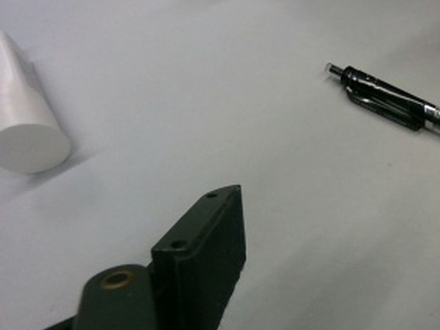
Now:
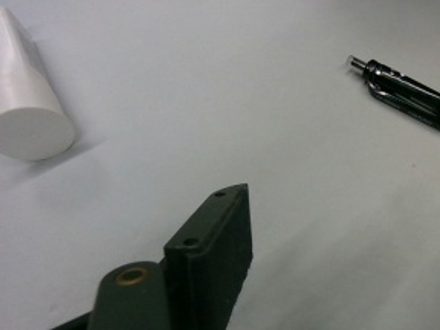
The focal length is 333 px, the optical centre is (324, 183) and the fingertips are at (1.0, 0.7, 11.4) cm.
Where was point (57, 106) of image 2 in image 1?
[53, 122]
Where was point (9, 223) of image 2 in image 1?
[10, 232]
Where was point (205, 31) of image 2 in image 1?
[192, 45]
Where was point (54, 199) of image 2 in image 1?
[51, 208]
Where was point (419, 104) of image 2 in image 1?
[394, 106]
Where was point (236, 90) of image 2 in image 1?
[222, 100]
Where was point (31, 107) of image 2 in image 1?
[29, 124]
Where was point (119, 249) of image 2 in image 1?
[113, 254]
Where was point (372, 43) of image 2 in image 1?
[349, 48]
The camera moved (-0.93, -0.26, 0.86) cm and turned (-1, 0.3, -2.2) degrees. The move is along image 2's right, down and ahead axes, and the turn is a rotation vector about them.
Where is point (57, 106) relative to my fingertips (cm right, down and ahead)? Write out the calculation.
Match in image 1: (53, 122)
Lens distortion: small
Corrected for the turn = (53, 122) rotated by (1, -0.3, 2.2) degrees = (52, 105)
Disparity in x = 52 - 57 = -5 px, too small to triangulate
Depth by eye: about 13.7 cm
Right of the camera = (x - centre x) * depth / focal length = (57 - 324) * 13.7 / 333 = -11.0 cm
Down from the camera = (y - centre y) * depth / focal length = (106 - 183) * 13.7 / 333 = -3.2 cm
Offset = (right, down, depth) - fingertips = (-11.0, -3.2, 13.7) - (1.0, 0.7, 11.4) = (-12.0, -3.9, 2.3) cm
Would closing now pinch that exact spot? no
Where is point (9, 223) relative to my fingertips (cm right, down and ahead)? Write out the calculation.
Match in image 1: (10, 232)
Lens distortion: small
Corrected for the turn = (10, 232) rotated by (1, -0.3, 2.2) degrees = (6, 214)
Disparity in y = 214 - 223 = -9 px, too small to triangulate
Depth by eye: about 12.7 cm
Right of the camera = (x - centre x) * depth / focal length = (9 - 324) * 12.7 / 333 = -12.0 cm
Down from the camera = (y - centre y) * depth / focal length = (223 - 183) * 12.7 / 333 = 1.5 cm
Offset = (right, down, depth) - fingertips = (-12.0, 1.5, 12.7) - (1.0, 0.7, 11.4) = (-13.0, 0.8, 1.3) cm
Would closing now pinch that exact spot? no
